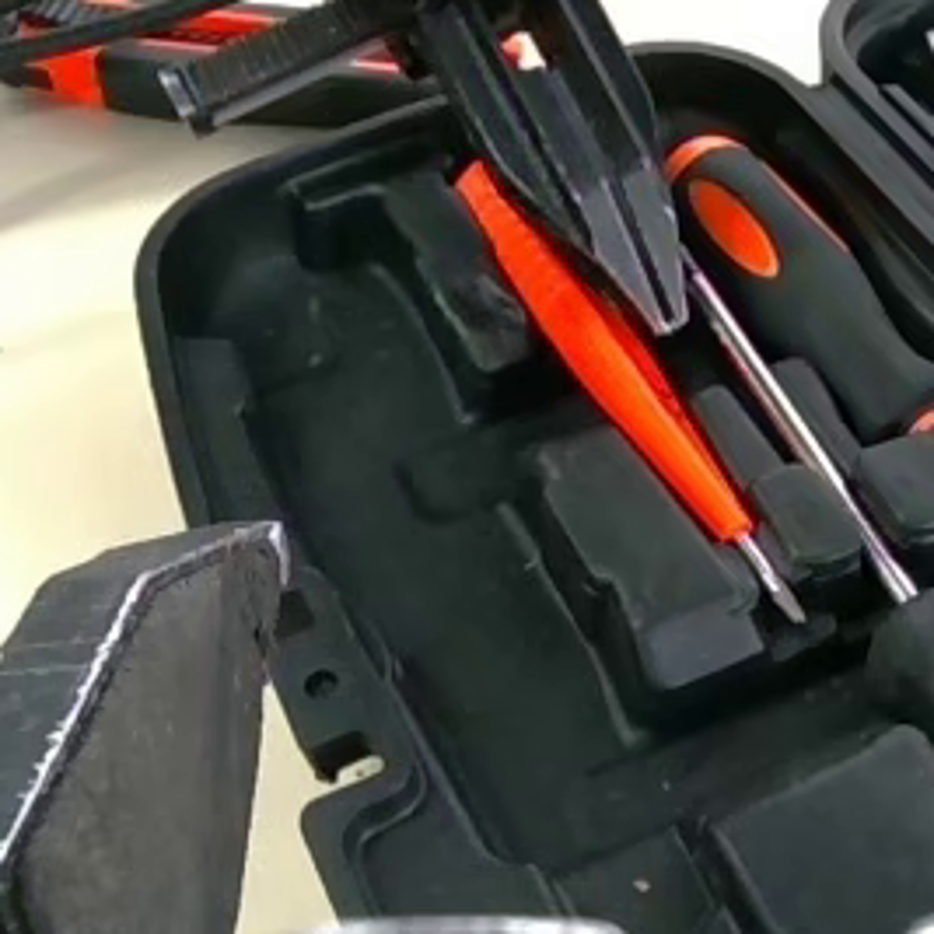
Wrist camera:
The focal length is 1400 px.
**Question:** will need to grip the screwdriver handle near (795, 281), how wide is it
**Answer:** Roughly 23 mm.

**Question:** From this vantage point, how far off is the screwdriver handle near (795, 281)?
**Answer:** The depth is 255 mm.

